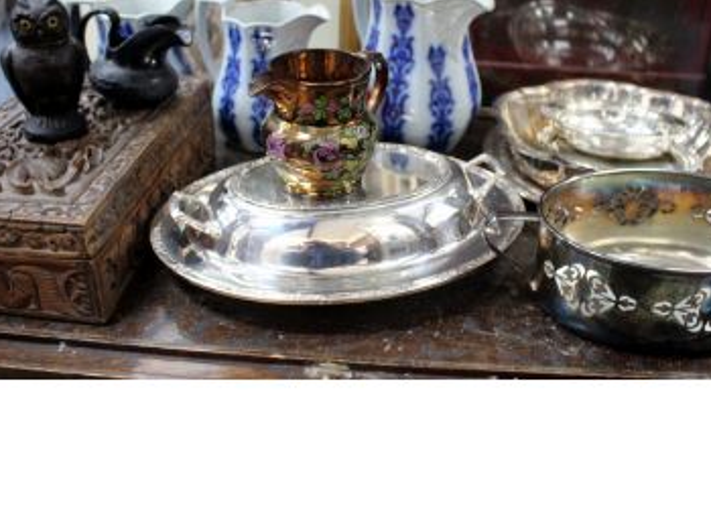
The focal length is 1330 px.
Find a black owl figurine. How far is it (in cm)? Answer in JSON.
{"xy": [45, 70], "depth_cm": 106.8}
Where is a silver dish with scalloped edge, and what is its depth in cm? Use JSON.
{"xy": [342, 232], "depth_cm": 103.7}
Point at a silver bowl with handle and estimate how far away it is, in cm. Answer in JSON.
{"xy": [669, 258], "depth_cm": 110.3}
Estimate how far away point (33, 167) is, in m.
1.05
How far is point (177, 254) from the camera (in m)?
1.05
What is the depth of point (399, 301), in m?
1.04
